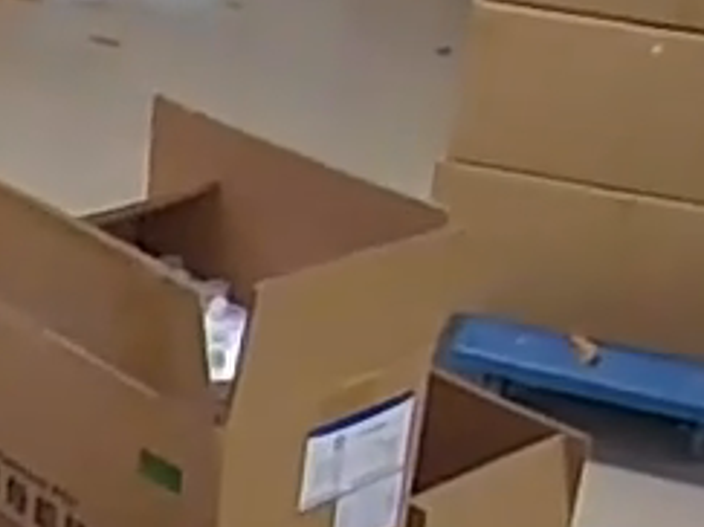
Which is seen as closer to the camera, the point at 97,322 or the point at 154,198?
the point at 97,322

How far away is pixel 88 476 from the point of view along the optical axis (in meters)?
1.170

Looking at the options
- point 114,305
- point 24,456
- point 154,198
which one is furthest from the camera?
point 154,198

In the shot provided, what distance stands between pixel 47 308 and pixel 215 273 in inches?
8.70

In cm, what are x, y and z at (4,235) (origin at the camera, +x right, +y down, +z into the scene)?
(-24.6, -1.9, 113.6)

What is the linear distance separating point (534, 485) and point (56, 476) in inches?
18.07

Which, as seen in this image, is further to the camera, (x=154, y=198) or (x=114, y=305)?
(x=154, y=198)

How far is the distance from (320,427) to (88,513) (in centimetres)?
18.8

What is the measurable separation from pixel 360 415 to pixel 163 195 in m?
0.299

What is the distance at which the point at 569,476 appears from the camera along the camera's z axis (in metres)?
1.457

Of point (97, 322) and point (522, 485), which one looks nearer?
point (97, 322)

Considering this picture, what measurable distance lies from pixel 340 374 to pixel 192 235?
288mm

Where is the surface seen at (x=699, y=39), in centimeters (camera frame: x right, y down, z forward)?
(57.1, -37.3, 280.7)

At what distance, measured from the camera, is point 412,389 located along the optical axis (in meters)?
1.187

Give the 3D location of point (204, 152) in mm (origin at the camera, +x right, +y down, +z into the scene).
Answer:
(-120, -91, 1327)

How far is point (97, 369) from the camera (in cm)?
113.2

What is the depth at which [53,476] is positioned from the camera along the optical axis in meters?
1.201

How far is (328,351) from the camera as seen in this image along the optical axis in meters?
1.080

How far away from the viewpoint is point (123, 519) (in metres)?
1.158

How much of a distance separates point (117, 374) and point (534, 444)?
1.536ft

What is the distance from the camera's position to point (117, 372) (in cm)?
111.2

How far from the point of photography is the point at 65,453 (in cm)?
118.6

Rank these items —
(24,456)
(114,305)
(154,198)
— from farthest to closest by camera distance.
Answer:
1. (154,198)
2. (24,456)
3. (114,305)
